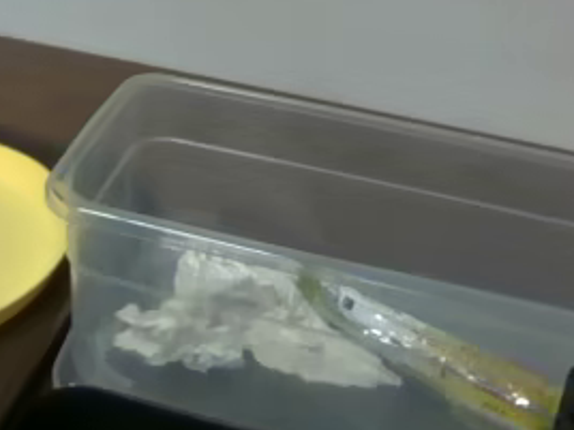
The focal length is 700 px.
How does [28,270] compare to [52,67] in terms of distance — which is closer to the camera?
[28,270]

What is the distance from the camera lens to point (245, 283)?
0.839 feet

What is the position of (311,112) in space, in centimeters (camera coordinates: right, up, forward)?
(1.1, 5.1, 34.5)

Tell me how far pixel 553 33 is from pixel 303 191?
30.9 centimetres

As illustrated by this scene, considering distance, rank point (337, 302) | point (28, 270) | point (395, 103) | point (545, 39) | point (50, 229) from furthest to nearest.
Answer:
point (395, 103) > point (545, 39) > point (50, 229) > point (28, 270) > point (337, 302)

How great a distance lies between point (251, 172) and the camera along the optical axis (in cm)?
36.1

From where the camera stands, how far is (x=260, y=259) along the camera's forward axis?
24.5cm

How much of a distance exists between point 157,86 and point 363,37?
0.295 meters

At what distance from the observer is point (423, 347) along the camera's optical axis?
0.862 feet

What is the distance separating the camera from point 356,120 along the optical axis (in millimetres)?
347

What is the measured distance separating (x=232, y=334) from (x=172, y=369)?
1.29 inches

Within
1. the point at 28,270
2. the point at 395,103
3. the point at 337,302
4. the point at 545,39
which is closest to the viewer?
the point at 337,302

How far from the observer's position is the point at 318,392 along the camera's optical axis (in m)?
0.282

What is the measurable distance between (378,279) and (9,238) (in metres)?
0.216

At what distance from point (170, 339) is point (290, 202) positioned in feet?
0.390

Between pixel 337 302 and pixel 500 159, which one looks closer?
pixel 337 302

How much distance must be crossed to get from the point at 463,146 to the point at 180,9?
329mm

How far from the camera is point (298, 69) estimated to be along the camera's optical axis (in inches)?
23.73

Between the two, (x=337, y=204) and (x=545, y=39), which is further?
(x=545, y=39)

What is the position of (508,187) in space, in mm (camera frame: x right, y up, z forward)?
(107, 14, 357)

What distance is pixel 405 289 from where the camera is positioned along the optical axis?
244 millimetres

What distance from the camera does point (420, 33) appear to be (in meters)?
0.575

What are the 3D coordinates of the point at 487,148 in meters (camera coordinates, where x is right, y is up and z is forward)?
(0.095, 0.033, 0.349)
